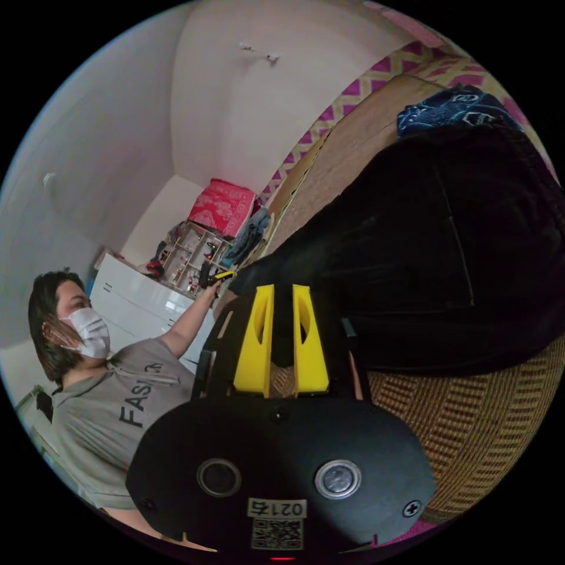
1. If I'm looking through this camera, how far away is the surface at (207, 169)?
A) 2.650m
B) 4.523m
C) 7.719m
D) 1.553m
A)
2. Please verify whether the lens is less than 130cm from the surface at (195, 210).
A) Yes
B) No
B)
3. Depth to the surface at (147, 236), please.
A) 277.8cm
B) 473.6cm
A)
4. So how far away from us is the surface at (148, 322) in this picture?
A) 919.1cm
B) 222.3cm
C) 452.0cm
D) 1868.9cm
B)
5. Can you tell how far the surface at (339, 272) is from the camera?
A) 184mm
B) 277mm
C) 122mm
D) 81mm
B)
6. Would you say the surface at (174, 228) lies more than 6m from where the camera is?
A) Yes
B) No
B)
